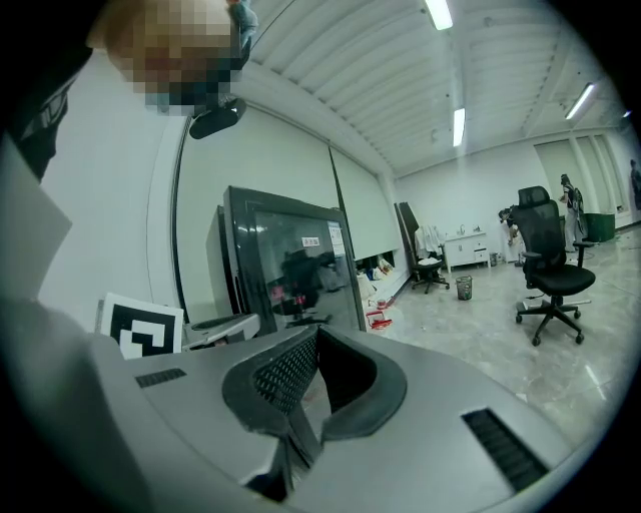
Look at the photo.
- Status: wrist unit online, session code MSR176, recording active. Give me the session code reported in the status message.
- The session code is MSR176.
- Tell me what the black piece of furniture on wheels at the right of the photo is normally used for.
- It is normally used for sitting on, such as when working at a desk.
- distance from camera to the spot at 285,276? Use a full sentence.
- Judging by eye, the spot at 285,276 is 31.4 cm from the camera.
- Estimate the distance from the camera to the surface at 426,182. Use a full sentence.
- The estimated depth of the surface at 426,182 from the camera is 344.9 cm.
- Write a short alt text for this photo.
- Fisheye view of a bright white room with office chairs, a large dark-framed screen or panel, and a grey device in the foreground.
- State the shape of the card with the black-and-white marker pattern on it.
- The card is roughly square.
